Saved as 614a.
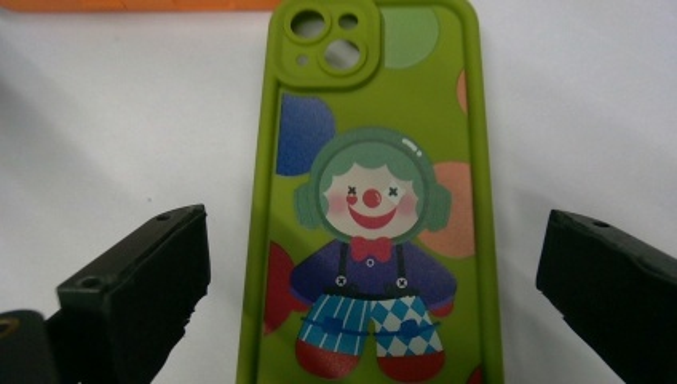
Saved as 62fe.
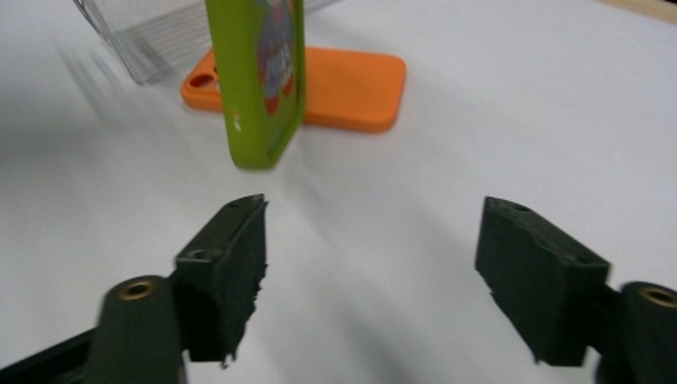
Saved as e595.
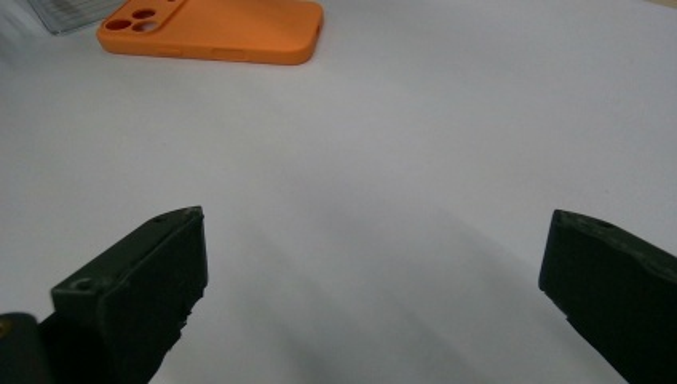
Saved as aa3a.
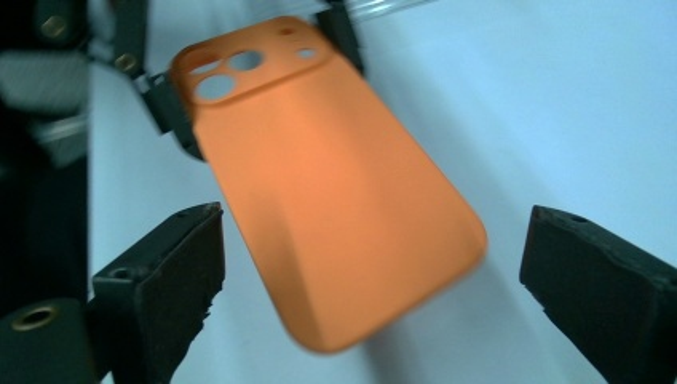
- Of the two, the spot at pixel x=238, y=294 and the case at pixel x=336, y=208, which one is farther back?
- the spot at pixel x=238, y=294
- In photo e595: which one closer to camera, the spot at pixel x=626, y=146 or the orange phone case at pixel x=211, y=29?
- the spot at pixel x=626, y=146
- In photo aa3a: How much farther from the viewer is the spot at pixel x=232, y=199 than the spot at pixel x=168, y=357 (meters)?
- 0.054 m
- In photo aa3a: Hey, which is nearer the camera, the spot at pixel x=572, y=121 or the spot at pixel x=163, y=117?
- the spot at pixel x=163, y=117
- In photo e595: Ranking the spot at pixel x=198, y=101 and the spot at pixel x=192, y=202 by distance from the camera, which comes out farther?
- the spot at pixel x=198, y=101
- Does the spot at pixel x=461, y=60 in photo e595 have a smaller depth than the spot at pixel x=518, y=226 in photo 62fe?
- no
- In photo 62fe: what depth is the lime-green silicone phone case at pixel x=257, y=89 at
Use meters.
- 0.130 m
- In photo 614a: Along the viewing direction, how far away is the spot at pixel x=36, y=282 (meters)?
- 0.123 m
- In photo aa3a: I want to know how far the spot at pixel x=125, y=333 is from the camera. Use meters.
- 0.060 m
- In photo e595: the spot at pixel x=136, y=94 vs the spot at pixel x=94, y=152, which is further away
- the spot at pixel x=136, y=94
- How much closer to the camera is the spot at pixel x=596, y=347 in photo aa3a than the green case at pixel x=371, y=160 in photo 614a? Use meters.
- 0.038 m
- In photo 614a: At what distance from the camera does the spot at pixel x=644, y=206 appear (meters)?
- 0.111 m
